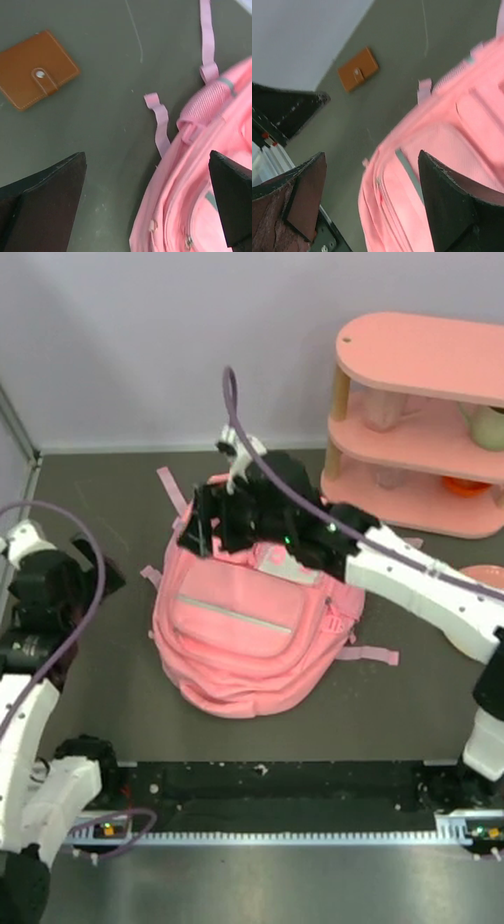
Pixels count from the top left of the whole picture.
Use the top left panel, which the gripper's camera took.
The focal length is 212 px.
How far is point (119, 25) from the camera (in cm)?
36.6
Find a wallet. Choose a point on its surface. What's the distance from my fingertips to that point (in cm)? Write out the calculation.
Where the fingertips would meet: pixel (146, 157), depth ≈ 14.9 cm
Wallet: pixel (29, 69), depth ≈ 29.0 cm
Ahead = object depth - fingertip depth = 29.0 - 14.9 = 14.1 cm
Right of the fingertips ≈ -16.2 cm
Down from the fingertips ≈ -10.3 cm
Total distance = sqrt(ahead^2 + right^2 + down^2) = sqrt(14.1^2 + (-16.2)^2 + (-10.3)^2) = 23.8 cm
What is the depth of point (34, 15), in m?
0.317
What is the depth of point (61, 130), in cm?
30.9
